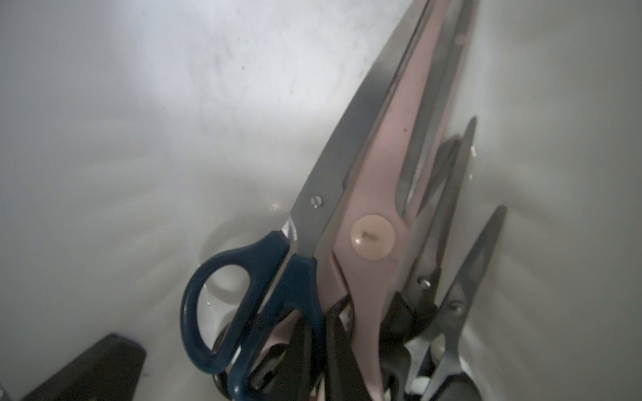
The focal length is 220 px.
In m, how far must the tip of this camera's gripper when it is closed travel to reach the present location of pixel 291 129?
0.08

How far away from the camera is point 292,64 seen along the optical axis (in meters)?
0.10

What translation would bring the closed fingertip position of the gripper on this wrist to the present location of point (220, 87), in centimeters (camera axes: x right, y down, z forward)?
(-4.4, -9.7, 0.4)

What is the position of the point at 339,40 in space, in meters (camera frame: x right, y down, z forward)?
(0.009, -0.061, 0.092)

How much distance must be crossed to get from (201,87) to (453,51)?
0.337ft

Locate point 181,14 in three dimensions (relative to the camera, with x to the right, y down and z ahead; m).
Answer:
(-0.055, -0.069, 0.090)

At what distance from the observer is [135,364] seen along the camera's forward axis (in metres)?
0.09

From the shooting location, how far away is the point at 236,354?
0.302 ft

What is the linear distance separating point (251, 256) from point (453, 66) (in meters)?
0.10

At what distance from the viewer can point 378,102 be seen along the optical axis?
0.09 meters

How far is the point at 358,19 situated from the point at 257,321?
117mm

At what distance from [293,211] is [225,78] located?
2.46 inches

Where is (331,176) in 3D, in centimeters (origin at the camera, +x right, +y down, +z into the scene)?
(0.5, -0.9, 8.9)

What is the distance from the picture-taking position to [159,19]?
89mm

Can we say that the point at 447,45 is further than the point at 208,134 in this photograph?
No

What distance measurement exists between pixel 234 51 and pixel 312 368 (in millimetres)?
121

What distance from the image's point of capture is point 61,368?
0.231 ft

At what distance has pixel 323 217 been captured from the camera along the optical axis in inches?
3.49

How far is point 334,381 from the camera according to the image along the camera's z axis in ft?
0.20

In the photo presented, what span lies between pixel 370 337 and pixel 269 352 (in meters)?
0.04

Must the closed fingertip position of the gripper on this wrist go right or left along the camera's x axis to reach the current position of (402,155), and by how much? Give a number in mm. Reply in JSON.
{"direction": "right", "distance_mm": 33}

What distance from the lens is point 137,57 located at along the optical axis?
0.295 ft
